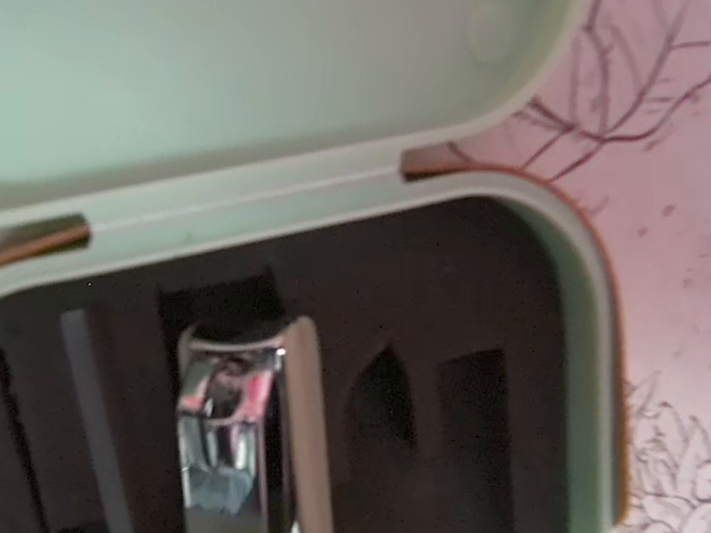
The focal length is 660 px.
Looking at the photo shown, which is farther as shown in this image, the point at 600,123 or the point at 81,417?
the point at 600,123

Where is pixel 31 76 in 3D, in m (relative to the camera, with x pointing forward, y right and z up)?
(0.082, -0.042, 0.023)

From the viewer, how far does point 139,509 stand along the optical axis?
90 mm

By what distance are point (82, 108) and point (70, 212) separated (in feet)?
0.042

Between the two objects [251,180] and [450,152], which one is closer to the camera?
[251,180]

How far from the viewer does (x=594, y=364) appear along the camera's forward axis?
11.6cm

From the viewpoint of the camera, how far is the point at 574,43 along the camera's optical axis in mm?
122

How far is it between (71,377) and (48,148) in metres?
0.028

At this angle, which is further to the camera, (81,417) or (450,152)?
(450,152)

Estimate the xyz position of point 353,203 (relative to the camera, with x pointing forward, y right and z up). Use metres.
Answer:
(0.096, -0.001, 0.008)

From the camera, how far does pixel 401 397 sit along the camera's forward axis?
0.107 m

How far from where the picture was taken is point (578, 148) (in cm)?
12.6

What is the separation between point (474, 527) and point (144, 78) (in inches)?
3.46

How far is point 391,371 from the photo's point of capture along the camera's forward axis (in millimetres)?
106

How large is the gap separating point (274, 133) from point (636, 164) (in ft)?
0.239

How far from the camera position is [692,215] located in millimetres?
138

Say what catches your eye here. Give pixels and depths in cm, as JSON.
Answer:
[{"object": "open mint-green case", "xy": [593, 402], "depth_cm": 11.8}]

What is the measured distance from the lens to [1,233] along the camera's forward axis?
9.1 cm
